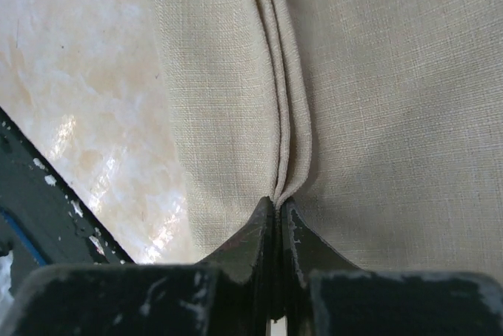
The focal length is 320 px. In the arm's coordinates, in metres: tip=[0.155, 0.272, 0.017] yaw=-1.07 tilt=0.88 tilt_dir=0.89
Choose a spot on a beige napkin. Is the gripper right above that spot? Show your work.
Beige napkin: at (422, 83)
Spot straight below the gripper: (283, 202)
Error right in the picture: about 0.060 m
Error up in the picture: about 0.051 m
Picture right, in the arm's axes = (cos(yaw), sin(yaw)) = (cos(-1.07), sin(-1.07)) = (0.480, -0.877)
Picture up, in the arm's axes = (-sin(yaw), cos(yaw)) = (0.877, 0.480)
Move = error right * picture right + error up * picture up = 0.060 * (0.480, -0.877) + 0.051 * (0.877, 0.480) = (0.074, -0.028) m
New position = tip + move = (0.155, 0.272) + (0.074, -0.028) = (0.229, 0.244) m
Length of the move = sqrt(0.074^2 + (-0.028)^2) = 0.079 m
Lined up (within 0.02 m)? 0.079 >= 0.02, so no
